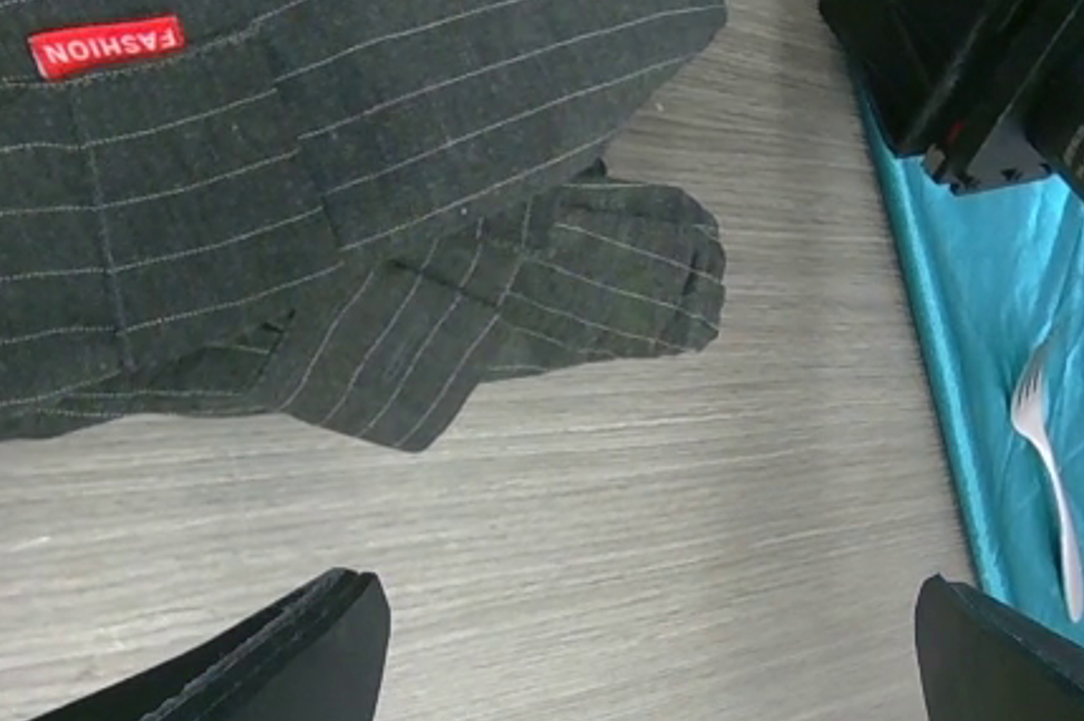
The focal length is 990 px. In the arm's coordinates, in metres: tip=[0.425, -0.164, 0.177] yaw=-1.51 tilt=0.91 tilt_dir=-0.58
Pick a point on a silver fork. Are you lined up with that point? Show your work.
Silver fork: pixel (1029, 404)
Where the gripper would land if lowered vertically: (300, 449)
Offset right in the image ≈ 0.346 m
Offset up in the image ≈ -0.013 m (measured parallel to the ground, though from here the point appears above the landing spot)
Image right, in the arm's axes = (cos(yaw), sin(yaw)) = (cos(-1.51), sin(-1.51)) = (0.061, -0.998)
Image up, in the arm's axes = (-sin(yaw), cos(yaw)) = (0.998, 0.061)
Move = offset right × image right + offset up × image up = 0.346 × (0.061, -0.998) + (-0.013) × (0.998, 0.061) = (0.008, -0.346) m
New position = tip + move = (0.425, -0.164) + (0.008, -0.346) = (0.433, -0.510) m
Distance to move = √(0.008² + (-0.346)²) = 0.346 m
Lined up (within 0.02 m)? 0.346 ≥ 0.02, so no
